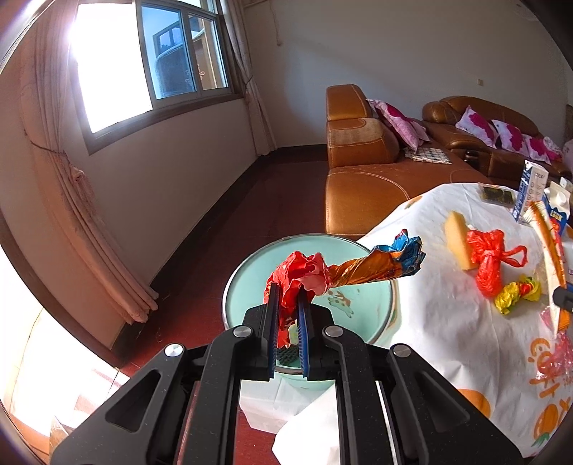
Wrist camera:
which of point (274, 138) and point (154, 260) does the camera see from farther away
Options: point (154, 260) | point (274, 138)
-> point (274, 138)
Which is nearer in depth, point (302, 139) or point (248, 84)?
Options: point (248, 84) | point (302, 139)
-> point (248, 84)
Seen from the camera, which is farther off, point (428, 140) or point (164, 89)?
Options: point (164, 89) | point (428, 140)
-> point (428, 140)
Quick one: depth of point (458, 337)?
Options: 0.07 m | 0.04 m | 0.15 m | 0.02 m
-> 0.15 m
Report the point-to-point distance between point (164, 89) and point (274, 138).
Options: 0.81 m | 1.55 m
-> 1.55 m
